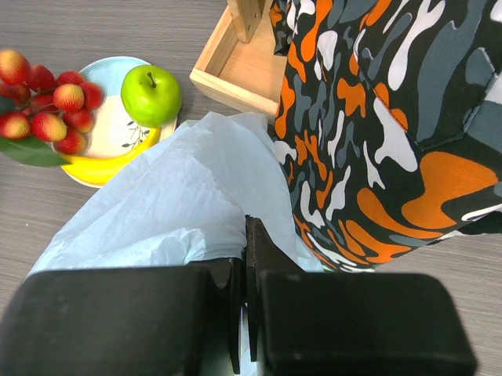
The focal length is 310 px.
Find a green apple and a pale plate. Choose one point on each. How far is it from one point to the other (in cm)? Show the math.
Green apple: pixel (150, 93), depth ≈ 38.5 cm
Pale plate: pixel (115, 133), depth ≈ 46.2 cm
Difference in the image plane ≈ 8.7 cm
Depth difference = 46.2 − 38.5 = 7.7 cm
Total distance = √(difference in the image plane² + depth difference²) = √(8.7² + 7.7²) = 11.6 cm
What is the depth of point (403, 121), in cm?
13.3
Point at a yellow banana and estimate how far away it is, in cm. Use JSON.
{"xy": [95, 171], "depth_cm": 42.6}
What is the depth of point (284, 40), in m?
0.416
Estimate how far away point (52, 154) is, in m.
0.422
